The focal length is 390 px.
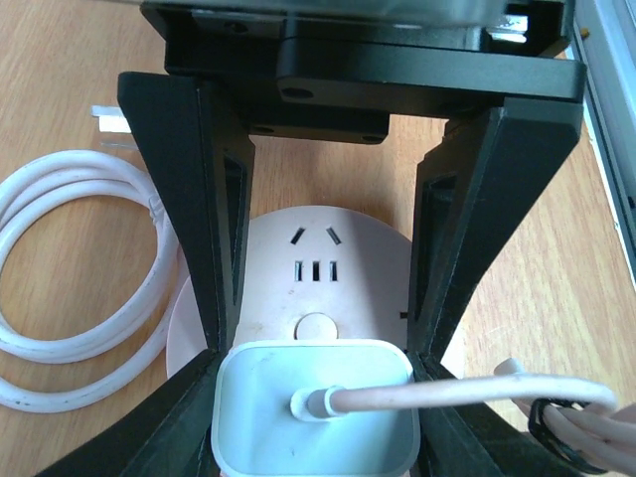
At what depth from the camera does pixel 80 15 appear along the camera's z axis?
239mm

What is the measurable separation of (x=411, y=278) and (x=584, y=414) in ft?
0.22

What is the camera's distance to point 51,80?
21.8cm

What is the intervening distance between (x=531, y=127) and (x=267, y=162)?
131 millimetres

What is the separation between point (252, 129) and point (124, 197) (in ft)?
0.26

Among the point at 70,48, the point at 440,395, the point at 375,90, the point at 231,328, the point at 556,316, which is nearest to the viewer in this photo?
the point at 440,395

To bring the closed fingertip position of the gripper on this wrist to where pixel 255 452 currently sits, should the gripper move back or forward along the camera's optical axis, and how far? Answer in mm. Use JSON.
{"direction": "back", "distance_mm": 18}

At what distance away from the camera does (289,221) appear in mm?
151

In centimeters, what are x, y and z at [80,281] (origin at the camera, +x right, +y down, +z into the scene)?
(-10.4, 2.1, 17.2)

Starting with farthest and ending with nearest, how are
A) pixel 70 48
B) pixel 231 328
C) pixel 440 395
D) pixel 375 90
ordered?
pixel 70 48, pixel 231 328, pixel 375 90, pixel 440 395

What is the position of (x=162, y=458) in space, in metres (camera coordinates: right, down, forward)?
(-0.025, 0.037, 0.064)

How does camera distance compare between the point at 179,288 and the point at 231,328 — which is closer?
the point at 231,328

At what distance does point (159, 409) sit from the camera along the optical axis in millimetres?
66

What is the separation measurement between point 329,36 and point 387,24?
0.01 metres

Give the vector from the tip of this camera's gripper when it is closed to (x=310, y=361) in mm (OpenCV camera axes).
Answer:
(-2, -7, -12)

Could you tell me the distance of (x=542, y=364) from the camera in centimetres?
15.6

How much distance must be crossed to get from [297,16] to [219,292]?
2.85 inches

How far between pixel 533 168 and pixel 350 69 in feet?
0.16

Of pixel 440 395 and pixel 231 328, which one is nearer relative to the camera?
pixel 440 395

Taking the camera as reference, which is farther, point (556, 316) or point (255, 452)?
point (556, 316)

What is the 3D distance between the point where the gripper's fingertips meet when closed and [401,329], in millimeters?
48

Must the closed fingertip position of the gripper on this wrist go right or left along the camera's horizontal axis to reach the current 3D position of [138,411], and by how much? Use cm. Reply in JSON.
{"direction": "left", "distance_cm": 3.0}

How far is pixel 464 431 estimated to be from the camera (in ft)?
0.21

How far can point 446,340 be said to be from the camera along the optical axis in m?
0.11

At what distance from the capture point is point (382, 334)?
13.3 centimetres

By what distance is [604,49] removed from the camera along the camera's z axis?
0.23 m

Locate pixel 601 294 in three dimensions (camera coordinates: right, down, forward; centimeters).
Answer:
(12.4, 2.6, 16.7)
